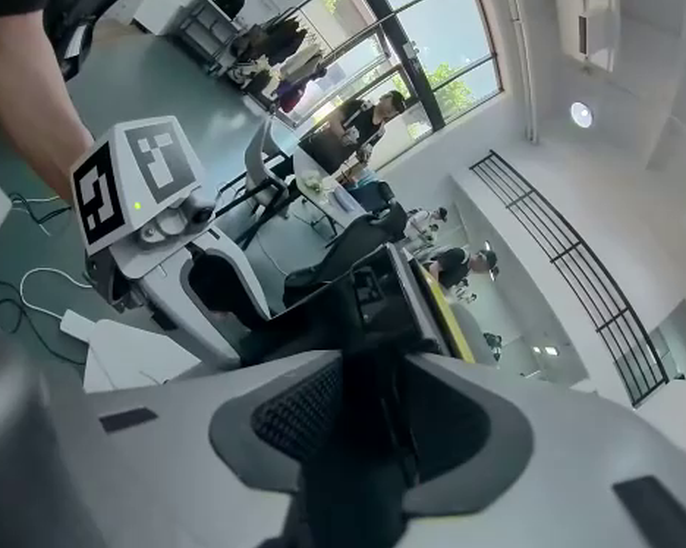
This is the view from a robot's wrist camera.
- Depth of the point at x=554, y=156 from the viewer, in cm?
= 332.3
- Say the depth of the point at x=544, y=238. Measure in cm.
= 329.4
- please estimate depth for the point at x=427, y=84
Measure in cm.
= 324.6
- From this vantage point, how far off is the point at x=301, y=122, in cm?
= 372.7
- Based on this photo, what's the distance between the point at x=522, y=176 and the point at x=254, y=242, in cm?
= 562.3
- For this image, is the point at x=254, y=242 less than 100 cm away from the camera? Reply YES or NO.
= NO
